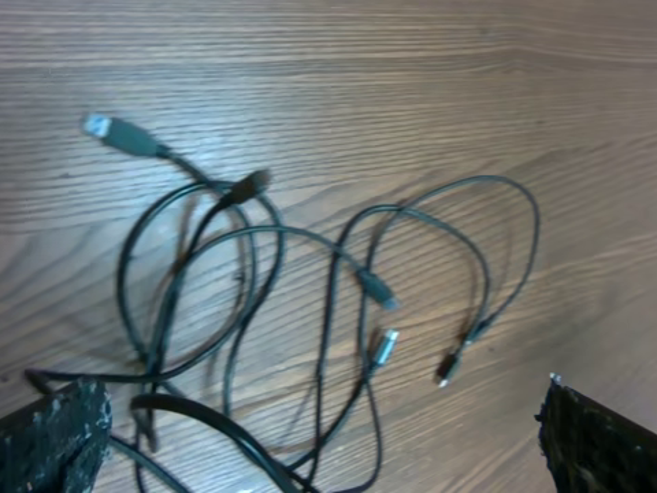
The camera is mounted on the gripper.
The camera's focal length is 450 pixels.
> Compare the depth of the spot at x=477, y=295 and the spot at x=159, y=289; which is closer to the camera?
spot at x=159, y=289
> How much further from the lens than the spot at x=190, y=77 is the spot at x=445, y=464 (cm)? Round it.
12
> please estimate depth for the spot at x=597, y=96
Measure in cm. Round it.
49
> Which lies at a shorter distance from the camera: the spot at x=590, y=184 or the spot at x=552, y=436?
spot at x=552, y=436
> Kindly provide the distance between the spot at x=590, y=184 and the spot at x=190, y=77. Measure in cm. Round it.
43
> What's the 3D distance the spot at x=445, y=464 to the spot at x=477, y=295 (cm)? Round it.
16
